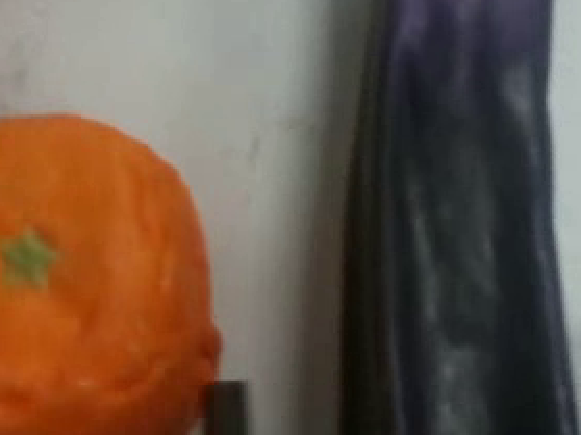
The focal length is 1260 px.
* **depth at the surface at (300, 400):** 226mm
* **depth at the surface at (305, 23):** 245mm
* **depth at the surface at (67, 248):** 184mm
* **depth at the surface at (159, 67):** 242mm
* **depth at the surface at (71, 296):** 182mm
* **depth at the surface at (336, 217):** 235mm
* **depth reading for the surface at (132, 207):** 187mm
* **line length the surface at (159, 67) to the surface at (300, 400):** 70mm
